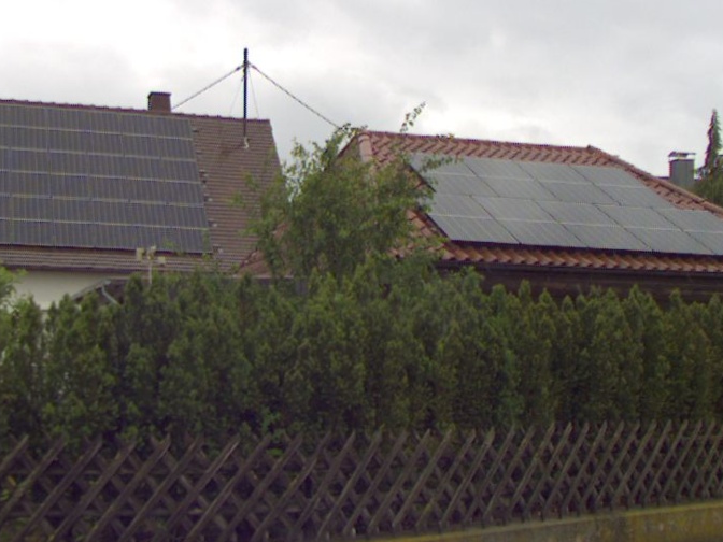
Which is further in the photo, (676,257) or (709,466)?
(676,257)

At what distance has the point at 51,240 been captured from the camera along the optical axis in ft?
87.0

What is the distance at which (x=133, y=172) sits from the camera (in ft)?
95.4

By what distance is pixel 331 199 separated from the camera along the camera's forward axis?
401 inches

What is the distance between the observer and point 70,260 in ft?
85.9

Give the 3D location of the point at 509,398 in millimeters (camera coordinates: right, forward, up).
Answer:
(944, 7126, -802)

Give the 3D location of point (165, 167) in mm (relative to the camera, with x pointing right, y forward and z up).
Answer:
(-5510, 29654, 2817)

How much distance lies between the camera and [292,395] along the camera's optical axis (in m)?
5.93

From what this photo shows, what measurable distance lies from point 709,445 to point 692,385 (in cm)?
58

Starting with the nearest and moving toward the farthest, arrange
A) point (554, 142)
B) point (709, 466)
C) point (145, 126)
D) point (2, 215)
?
1. point (709, 466)
2. point (554, 142)
3. point (2, 215)
4. point (145, 126)

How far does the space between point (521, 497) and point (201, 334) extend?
2.35m

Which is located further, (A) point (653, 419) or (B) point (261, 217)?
(B) point (261, 217)

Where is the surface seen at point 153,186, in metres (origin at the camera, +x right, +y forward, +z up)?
(-5.73, 29.04, 2.25)

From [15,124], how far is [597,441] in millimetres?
24886

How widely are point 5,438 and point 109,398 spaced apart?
589 millimetres

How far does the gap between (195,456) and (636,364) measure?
3.78m

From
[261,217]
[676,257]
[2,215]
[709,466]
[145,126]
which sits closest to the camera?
[709,466]

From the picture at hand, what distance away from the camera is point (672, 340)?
8.42 metres

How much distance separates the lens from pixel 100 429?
537cm

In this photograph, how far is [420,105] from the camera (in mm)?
10346

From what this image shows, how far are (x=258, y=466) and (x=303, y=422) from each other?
2.22ft

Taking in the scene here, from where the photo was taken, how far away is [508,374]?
716 centimetres

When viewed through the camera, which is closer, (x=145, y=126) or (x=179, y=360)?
(x=179, y=360)
